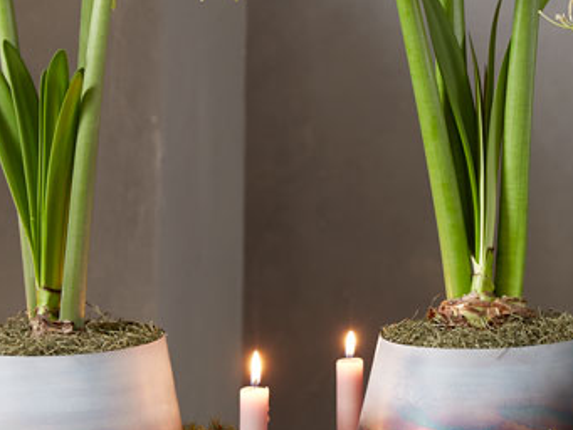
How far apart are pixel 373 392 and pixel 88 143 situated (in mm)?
272

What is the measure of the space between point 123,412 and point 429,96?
12.1 inches

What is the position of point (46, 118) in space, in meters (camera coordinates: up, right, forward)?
(0.07, -0.17, 1.10)

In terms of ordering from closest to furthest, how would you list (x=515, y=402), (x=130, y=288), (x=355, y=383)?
(x=515, y=402), (x=355, y=383), (x=130, y=288)

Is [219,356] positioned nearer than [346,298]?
Yes

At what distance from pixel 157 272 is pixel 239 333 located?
1.24 m

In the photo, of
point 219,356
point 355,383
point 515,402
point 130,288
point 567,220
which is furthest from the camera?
point 567,220

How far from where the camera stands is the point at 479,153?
110 cm

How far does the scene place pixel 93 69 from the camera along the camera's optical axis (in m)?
1.10

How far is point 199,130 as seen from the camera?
221 cm

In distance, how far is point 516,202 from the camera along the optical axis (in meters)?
1.08

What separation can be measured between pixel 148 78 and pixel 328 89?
1455 millimetres

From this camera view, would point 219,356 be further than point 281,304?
No

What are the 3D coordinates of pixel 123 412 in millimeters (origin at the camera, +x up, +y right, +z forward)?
(-136, -112, 1071)

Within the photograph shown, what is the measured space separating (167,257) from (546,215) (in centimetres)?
150

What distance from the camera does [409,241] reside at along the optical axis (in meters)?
3.27

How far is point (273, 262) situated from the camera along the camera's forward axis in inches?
131

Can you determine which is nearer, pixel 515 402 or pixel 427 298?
pixel 515 402

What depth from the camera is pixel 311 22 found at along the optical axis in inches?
129

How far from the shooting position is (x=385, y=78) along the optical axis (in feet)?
10.7

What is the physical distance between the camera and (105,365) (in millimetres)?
1065

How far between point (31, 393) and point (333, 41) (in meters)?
2.28

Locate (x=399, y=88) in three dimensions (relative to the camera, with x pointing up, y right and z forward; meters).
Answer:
(0.27, 0.24, 3.25)
